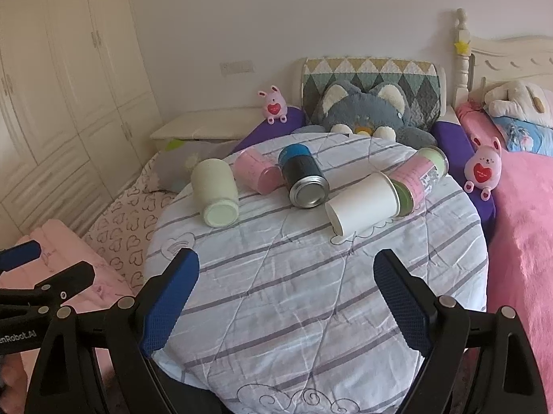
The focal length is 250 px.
Okay, the black-and-blue can versus the grey cat plush: which one's closer to the camera?
[1] the black-and-blue can
[2] the grey cat plush
1
Check whether the width of the black-and-blue can is under 7 cm.
[1] No
[2] Yes
2
I'm about to grab the pale green cup at column 215, row 192. How wide is it?
[1] 5.0 cm
[2] 10.0 cm
[3] 7.1 cm
3
Planning a pinch grasp on the pink cup at column 257, row 170: how wide is it?
[1] 6.4 cm
[2] 3.3 cm
1
Which of these two is further from the camera: the patterned cushion, the white paper cup at column 363, row 206?
[1] the patterned cushion
[2] the white paper cup
1
